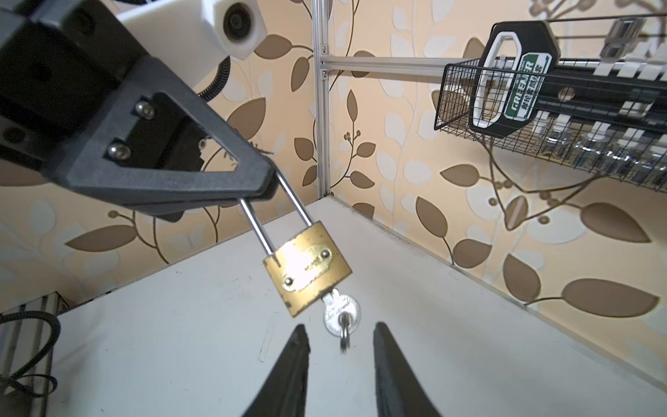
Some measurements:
Q: How much should the end effector move right or left, up or down, and forward or back to get to the brass padlock at (309, 268)?
A: It's 12 mm left, 21 mm up and 14 mm forward.
Q: How much should the end effector move right or left, up or down, and forward or back to get to the silver key at (342, 313)?
A: It's 1 mm right, 4 mm up and 7 mm forward.
